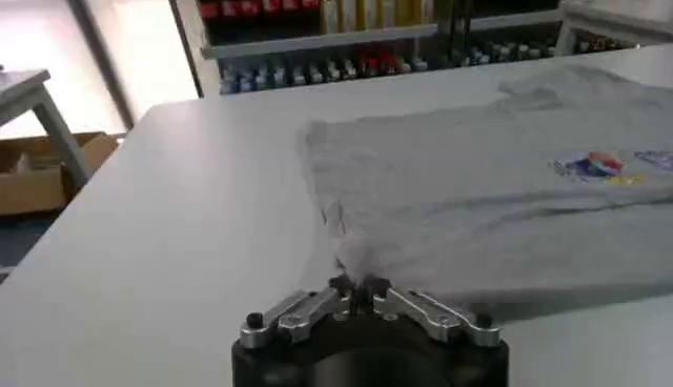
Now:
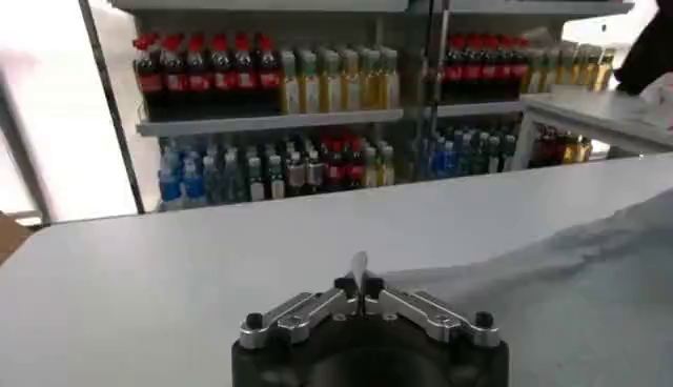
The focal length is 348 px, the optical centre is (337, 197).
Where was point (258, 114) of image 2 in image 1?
[301, 34]
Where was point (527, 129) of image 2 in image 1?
[565, 36]
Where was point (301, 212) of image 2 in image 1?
[321, 93]
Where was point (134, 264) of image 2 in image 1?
[212, 120]
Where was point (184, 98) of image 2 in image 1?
[237, 22]
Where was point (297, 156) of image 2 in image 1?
[337, 73]
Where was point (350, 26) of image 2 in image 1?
out of view
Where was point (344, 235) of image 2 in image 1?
[348, 104]
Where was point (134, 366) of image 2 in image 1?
[218, 157]
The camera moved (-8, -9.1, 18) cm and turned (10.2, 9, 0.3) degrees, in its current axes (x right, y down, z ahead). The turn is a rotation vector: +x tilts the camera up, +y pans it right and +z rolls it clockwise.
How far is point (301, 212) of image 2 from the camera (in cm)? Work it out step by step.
Same point in image 1: (321, 93)
Lens distortion: small
Corrected for the turn = (321, 93) rotated by (-10.2, -9, -0.3) degrees = (266, 157)
Parallax in y = 157 - 212 = -55 px
Pixels from centre = 157 - 197 = -40 px
Depth = (focal length * move down - pixels from centre * move ahead) / parallax = (348 * (-9.1) - (-40) * 18) / (-55) = (-3166.8 - (-720)) / (-55) = -2446.8 / (-55) = 44.5 cm
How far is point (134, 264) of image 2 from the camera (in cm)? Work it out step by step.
Same point in image 1: (212, 120)
Lens distortion: small
Corrected for the turn = (212, 120) rotated by (-10.2, -9, -0.3) degrees = (150, 181)
Parallax in y = 181 - 264 = -83 px
Pixels from centre = 181 - 197 = -16 px
Depth = (focal length * move down - pixels from centre * move ahead) / parallax = (348 * (-9.1) - (-16) * 18) / (-83) = (-3166.8 - (-288)) / (-83) = -2878.8 / (-83) = 34.7 cm
